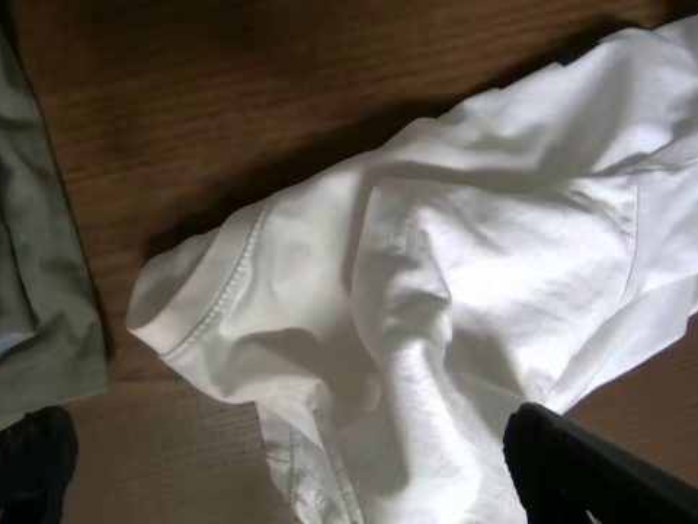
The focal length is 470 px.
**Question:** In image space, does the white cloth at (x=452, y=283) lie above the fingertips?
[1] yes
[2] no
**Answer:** 1

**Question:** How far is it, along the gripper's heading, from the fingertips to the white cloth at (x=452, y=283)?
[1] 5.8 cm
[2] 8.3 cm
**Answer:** 2

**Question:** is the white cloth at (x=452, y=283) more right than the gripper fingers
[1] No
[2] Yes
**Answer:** 2

